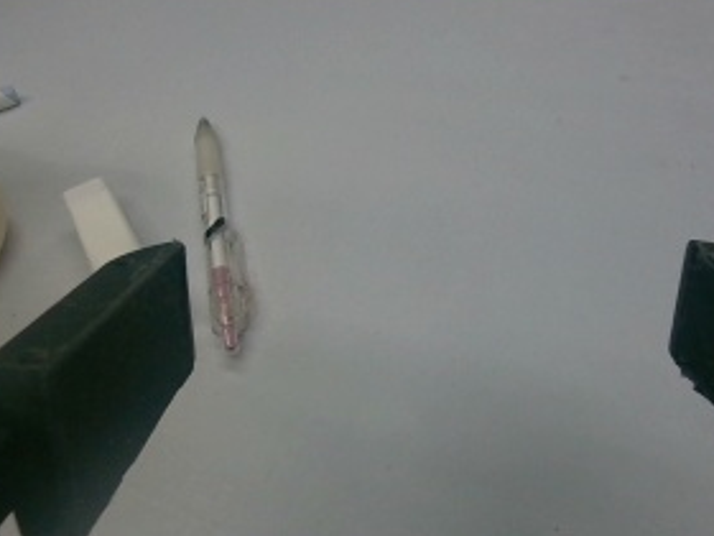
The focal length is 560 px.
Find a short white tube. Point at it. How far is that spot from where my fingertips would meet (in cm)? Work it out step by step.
Where the fingertips would meet: pixel (422, 263), depth ≈ 11.2 cm
Short white tube: pixel (100, 220), depth ≈ 22.9 cm
Ahead = object depth - fingertip depth = 22.9 - 11.2 = 11.7 cm
Right of the fingertips ≈ -12.4 cm
Down from the fingertips ≈ -1.1 cm
Total distance = √(ahead² + right² + down²) = √(11.7² + (-12.4)² + (-1.1)²) = 17.1 cm
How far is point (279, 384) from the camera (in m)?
0.19
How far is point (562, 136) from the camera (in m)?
0.26
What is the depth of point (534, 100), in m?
0.28
